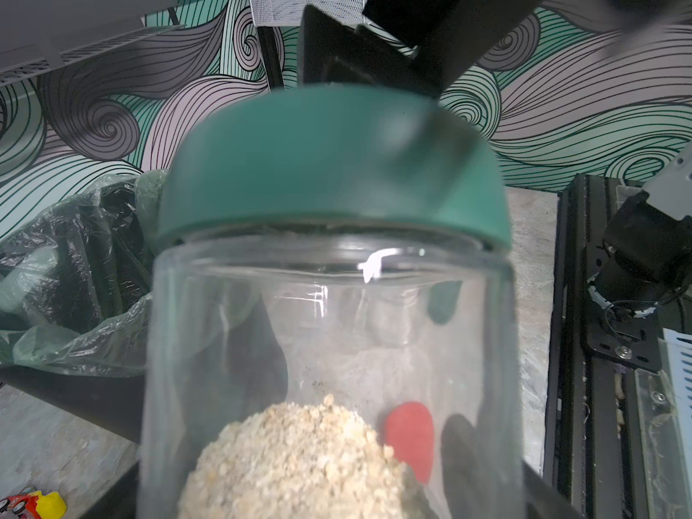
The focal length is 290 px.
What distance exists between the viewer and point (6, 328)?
8.11 inches

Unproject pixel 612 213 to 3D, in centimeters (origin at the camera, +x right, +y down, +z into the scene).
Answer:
(45.9, -7.4, 54.4)

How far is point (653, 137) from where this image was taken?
1.832 ft

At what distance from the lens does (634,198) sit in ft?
1.177

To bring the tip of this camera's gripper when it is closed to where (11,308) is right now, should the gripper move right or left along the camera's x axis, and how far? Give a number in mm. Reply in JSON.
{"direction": "left", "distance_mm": 267}

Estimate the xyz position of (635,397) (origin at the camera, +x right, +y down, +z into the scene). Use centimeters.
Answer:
(31.7, 14.3, 34.5)

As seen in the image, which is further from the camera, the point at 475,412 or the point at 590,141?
the point at 590,141

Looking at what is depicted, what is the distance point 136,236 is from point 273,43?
0.641 m

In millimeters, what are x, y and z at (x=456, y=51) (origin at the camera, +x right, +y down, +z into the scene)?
(44, -79, 124)

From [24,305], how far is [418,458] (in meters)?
0.332

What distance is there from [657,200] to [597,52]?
0.323 metres

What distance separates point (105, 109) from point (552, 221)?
0.808 meters

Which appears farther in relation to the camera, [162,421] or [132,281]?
[132,281]

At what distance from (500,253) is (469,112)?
2.232ft

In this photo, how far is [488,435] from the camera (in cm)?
7.0

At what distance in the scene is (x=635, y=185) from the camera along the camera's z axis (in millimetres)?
611

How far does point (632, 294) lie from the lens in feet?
1.230

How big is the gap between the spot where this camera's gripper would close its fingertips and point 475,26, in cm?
14.4

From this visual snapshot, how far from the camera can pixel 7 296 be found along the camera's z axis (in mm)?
216

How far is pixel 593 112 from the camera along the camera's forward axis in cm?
56.9

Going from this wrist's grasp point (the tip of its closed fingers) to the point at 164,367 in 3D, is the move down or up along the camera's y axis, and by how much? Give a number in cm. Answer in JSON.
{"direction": "up", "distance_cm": 3.0}

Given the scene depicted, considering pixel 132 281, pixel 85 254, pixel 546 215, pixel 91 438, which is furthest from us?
pixel 546 215

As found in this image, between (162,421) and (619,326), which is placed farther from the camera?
(619,326)

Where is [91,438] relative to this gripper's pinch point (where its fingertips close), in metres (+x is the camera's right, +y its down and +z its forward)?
(-0.326, 0.167, 0.256)

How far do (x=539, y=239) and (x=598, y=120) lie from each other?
0.819 feet

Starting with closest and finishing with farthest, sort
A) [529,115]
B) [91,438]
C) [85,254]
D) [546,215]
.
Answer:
[85,254] → [91,438] → [546,215] → [529,115]

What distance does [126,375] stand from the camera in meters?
0.175
